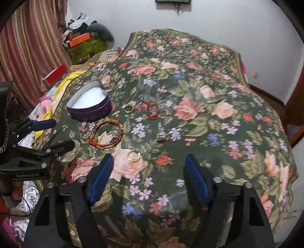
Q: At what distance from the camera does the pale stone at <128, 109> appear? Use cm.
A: 23.6 centimetres.
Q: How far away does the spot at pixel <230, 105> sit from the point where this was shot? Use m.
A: 0.167 metres.
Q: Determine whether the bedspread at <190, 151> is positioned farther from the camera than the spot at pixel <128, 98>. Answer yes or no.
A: No.
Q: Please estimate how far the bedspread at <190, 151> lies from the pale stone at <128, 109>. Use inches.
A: 5.8 inches.
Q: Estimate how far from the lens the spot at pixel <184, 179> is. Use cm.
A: 12.5 centimetres.
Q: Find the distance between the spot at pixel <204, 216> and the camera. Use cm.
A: 7.8 centimetres.
